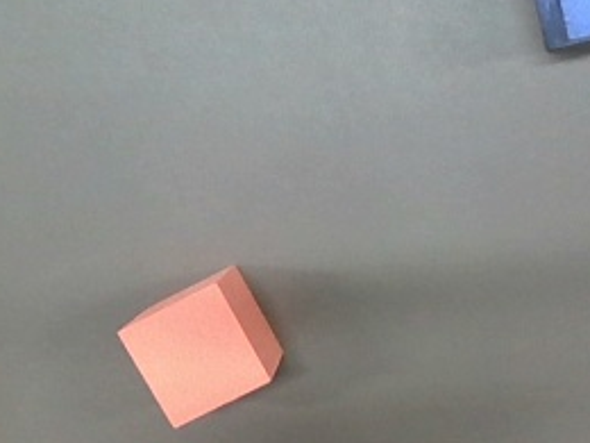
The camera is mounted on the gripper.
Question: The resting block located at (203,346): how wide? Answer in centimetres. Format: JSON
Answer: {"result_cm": 7.5}

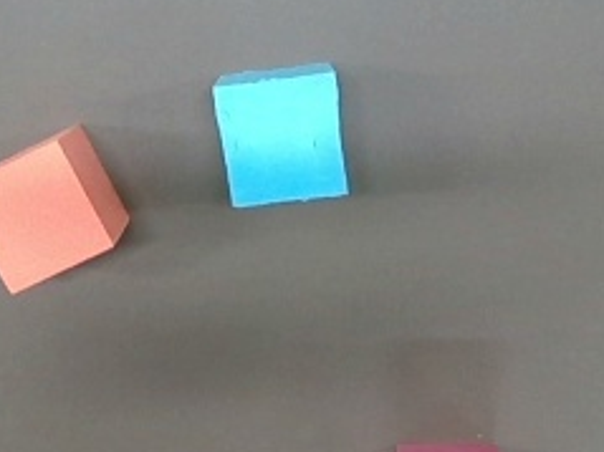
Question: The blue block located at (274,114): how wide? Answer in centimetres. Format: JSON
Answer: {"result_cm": 5.6}

